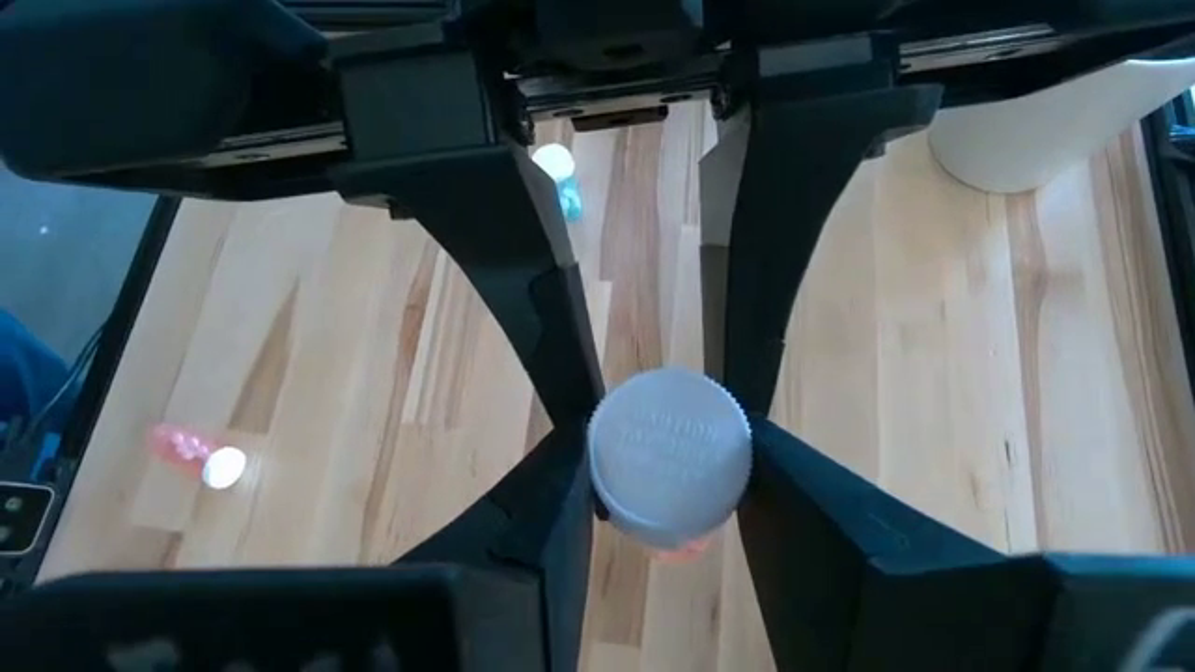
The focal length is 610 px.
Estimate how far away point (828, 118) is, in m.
0.100
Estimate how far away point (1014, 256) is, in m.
0.403
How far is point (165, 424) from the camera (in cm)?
42.1
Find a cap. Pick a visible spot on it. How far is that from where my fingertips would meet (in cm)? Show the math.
Where the fingertips would meet: pixel (669, 440), depth ≈ 10.9 cm
Cap: pixel (669, 430), depth ≈ 9.5 cm
Forward = object depth − fingertip depth = 9.5 − 10.9 = -1.4 cm
Right of the fingertips ≈ -0.1 cm
Down from the fingertips ≈ -0.4 cm
Distance = √(forward² + right² + down²) = √((-1.4)² + (-0.1)² + (-0.4)²) = 1.5 cm
